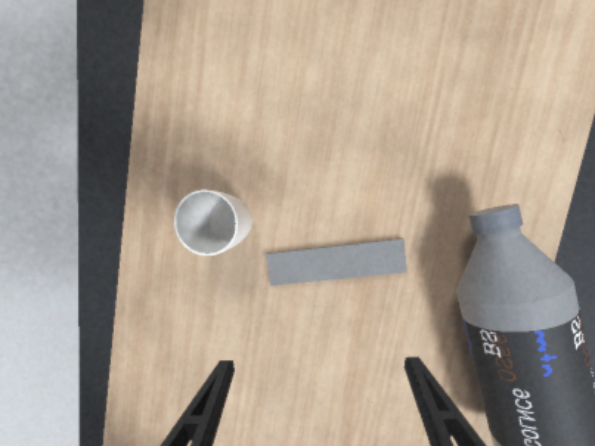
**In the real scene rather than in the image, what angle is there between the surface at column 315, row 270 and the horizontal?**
0 deg

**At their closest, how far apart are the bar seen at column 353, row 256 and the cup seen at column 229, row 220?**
2.2 cm

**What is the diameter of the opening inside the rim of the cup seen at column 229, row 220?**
4.2 cm

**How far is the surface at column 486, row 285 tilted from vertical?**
32 deg

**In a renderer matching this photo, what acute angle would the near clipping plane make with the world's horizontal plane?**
9 deg

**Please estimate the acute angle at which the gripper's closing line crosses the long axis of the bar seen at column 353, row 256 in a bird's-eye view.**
6 deg

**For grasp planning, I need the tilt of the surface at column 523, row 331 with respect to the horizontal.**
22 deg

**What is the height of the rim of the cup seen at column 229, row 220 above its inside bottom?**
4.5 cm

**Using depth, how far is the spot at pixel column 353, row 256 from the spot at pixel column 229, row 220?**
10.7 cm

